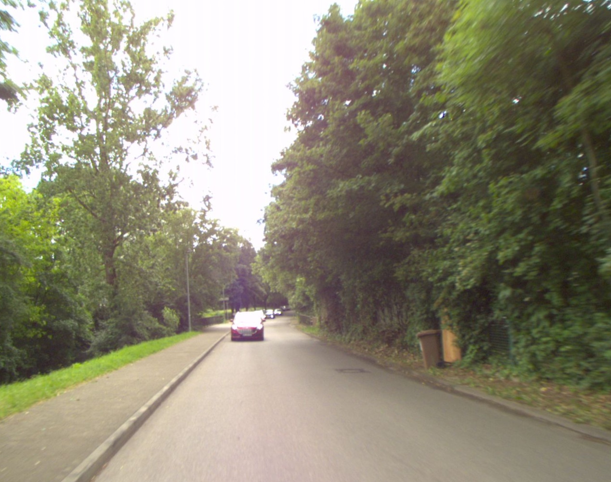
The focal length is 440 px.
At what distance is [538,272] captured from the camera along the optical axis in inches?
275

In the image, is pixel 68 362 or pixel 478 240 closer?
pixel 478 240

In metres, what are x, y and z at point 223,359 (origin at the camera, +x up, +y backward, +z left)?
(-4.28, -15.18, 3.02)

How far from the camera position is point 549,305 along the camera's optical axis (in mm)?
7212

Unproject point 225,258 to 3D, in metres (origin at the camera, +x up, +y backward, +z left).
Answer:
(-1.49, -36.89, 7.00)

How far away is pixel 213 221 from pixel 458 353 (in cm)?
3024

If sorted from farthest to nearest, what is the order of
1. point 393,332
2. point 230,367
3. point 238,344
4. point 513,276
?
point 238,344 → point 393,332 → point 230,367 → point 513,276

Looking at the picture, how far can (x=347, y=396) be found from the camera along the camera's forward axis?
8361 mm

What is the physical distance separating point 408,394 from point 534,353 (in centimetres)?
226

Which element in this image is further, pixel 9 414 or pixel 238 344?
pixel 238 344

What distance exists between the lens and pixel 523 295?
8120 mm

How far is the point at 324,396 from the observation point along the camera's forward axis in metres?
8.31

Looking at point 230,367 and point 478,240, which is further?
point 230,367

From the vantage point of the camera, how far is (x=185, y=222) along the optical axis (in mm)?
36527

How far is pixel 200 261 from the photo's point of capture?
36272 mm

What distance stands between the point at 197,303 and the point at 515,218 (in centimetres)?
3134

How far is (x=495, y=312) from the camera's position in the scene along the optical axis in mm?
9194

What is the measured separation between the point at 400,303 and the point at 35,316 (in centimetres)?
2658

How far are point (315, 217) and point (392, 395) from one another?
5.94 meters

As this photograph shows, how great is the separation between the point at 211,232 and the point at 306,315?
11.5m

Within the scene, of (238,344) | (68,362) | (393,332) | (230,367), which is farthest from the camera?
(68,362)

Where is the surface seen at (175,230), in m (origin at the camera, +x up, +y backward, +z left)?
(0.88, -36.07, 11.05)

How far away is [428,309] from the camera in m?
11.8
